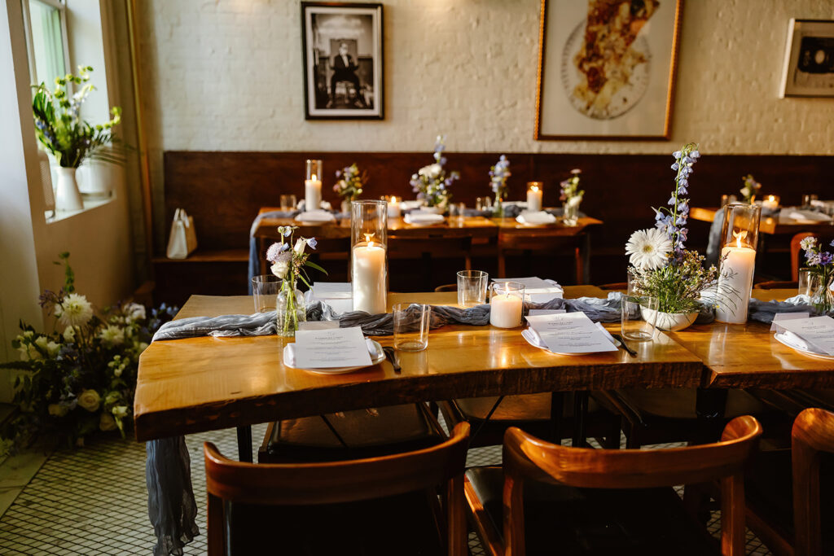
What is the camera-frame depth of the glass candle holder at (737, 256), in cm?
183.8
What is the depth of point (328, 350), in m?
1.54
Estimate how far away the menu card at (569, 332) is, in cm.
167.2
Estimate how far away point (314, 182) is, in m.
3.82
